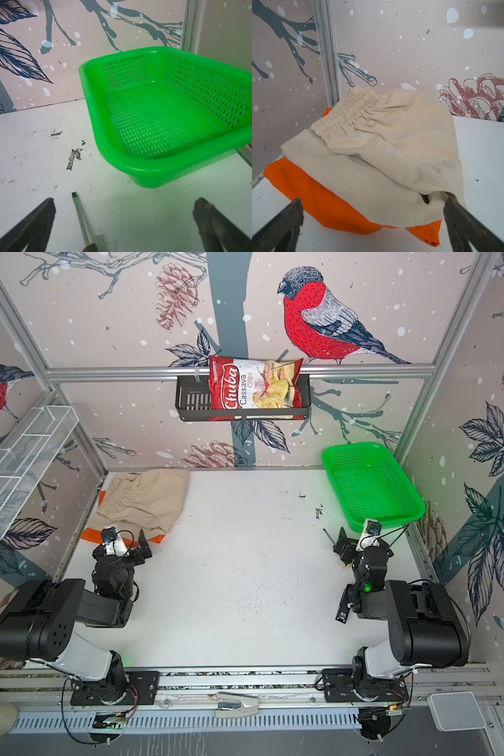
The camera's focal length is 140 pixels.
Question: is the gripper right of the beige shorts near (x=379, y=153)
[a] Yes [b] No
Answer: [b] No

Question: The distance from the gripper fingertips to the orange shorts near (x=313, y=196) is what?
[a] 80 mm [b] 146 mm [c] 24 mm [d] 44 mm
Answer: [b] 146 mm

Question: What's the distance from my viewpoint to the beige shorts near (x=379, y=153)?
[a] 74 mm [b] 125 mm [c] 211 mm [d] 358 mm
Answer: [c] 211 mm

